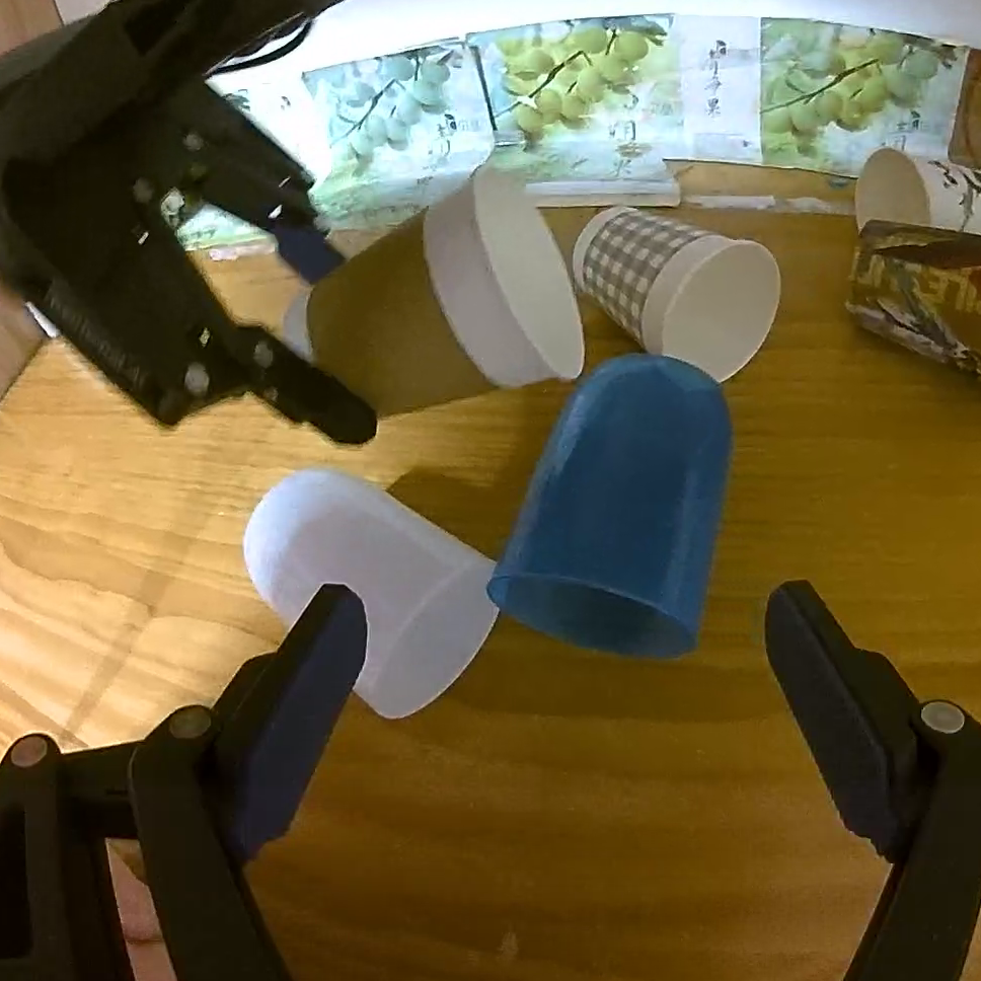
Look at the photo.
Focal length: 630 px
**Question:** Grasp planning: width of the blue cup at (606, 560)? Report lengths in cm.
**Answer:** Somewhere near 6.4 cm.

**Question:** The blue cup at (606, 560) length? Report lengths in cm.
**Answer:** That's around 10.8 cm.

**Question:** The small white cup at (696, 296) — depth? Report lengths in cm.
**Answer:** Maybe 24.9 cm.

**Question:** Checking: how far is the small white cup at (696, 296) from the blue cup at (606, 560)? Report lengths in cm.
**Answer:** My estimate is 12.4 cm.

